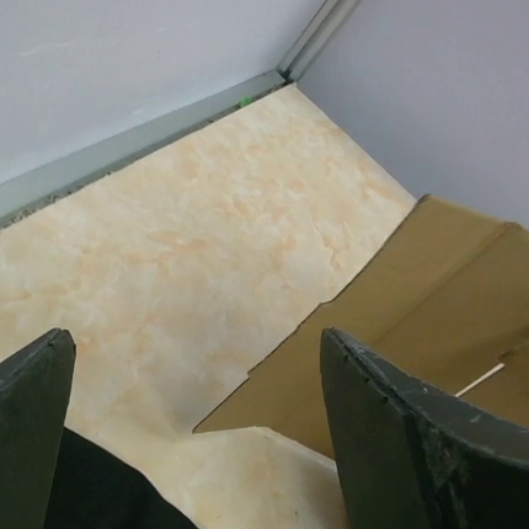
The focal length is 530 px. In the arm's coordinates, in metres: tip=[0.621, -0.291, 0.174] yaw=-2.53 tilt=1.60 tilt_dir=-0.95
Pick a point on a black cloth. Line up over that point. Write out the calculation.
Black cloth: pixel (115, 528)
Going straight down, the gripper lands at: (68, 497)
Gap right in the picture ≈ 0.025 m
Gap up in the picture ≈ -0.010 m
Picture right, in the arm's axes = (cos(yaw), sin(yaw)) = (cos(-2.53), sin(-2.53)) = (-0.819, -0.574)
Picture up, in the arm's axes = (-sin(yaw), cos(yaw)) = (0.574, -0.819)
Move = gap right * picture right + gap up * picture up = 0.025 * (-0.819, -0.574) + (-0.010) * (0.574, -0.819) = (-0.026, -0.006) m
Goal = tip + move = (0.621, -0.291) + (-0.026, -0.006) = (0.595, -0.297) m
Length of the move = sqrt((-0.026)^2 + (-0.006)^2) = 0.027 m
Lined up before moving (within 0.02 m)? 0.027 >= 0.02, so no
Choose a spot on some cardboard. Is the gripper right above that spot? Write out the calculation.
Cardboard: pixel (466, 300)
Going straight down, the gripper lands at: (68, 497)
Gap right in the picture ≈ 0.142 m
Gap up in the picture ≈ 0.069 m
Picture right, in the arm's axes = (cos(yaw), sin(yaw)) = (cos(-2.53), sin(-2.53)) = (-0.819, -0.574)
Picture up, in the arm's axes = (-sin(yaw), cos(yaw)) = (0.574, -0.819)
Move = gap right * picture right + gap up * picture up = 0.142 * (-0.819, -0.574) + 0.069 * (0.574, -0.819) = (-0.077, -0.138) m
Goal = tip + move = (0.621, -0.291) + (-0.077, -0.138) = (0.544, -0.429) m
Length of the move = sqrt((-0.077)^2 + (-0.138)^2) = 0.158 m
Lined up (within 0.02 m)? 0.158 >= 0.02, so no
